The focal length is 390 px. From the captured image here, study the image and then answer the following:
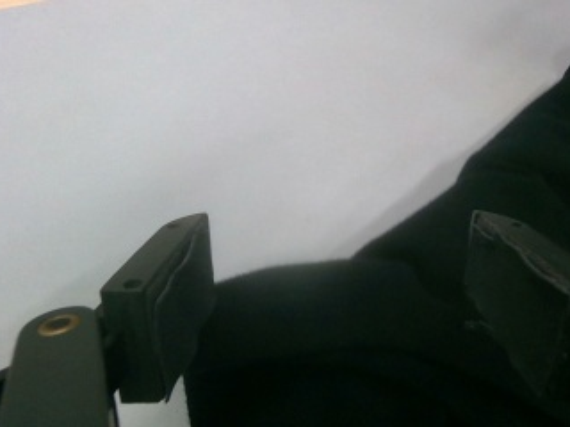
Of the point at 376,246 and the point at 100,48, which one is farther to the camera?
the point at 100,48

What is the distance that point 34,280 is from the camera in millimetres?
141

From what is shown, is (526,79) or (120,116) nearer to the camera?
(120,116)

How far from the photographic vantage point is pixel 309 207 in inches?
6.80

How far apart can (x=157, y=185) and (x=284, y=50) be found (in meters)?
0.131

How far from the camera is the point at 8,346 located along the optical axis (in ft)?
0.416

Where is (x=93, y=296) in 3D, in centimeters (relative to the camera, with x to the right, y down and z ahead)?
(-6.8, 2.9, 13.9)

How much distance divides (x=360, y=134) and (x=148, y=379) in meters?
0.166

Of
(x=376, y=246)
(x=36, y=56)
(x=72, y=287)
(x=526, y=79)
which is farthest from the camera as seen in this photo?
(x=526, y=79)

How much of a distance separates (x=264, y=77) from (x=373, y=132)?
7.2 cm

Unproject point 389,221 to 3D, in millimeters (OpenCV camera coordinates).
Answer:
(47, 4, 172)

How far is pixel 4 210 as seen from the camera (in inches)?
6.15

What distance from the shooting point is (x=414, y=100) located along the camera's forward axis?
22.9 centimetres

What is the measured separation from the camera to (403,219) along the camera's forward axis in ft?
0.571

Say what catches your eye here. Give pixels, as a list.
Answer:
- cloth (325,347)

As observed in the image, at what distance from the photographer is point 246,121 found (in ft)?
0.663

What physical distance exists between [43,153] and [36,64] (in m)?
0.069

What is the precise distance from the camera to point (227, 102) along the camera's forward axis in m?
0.210
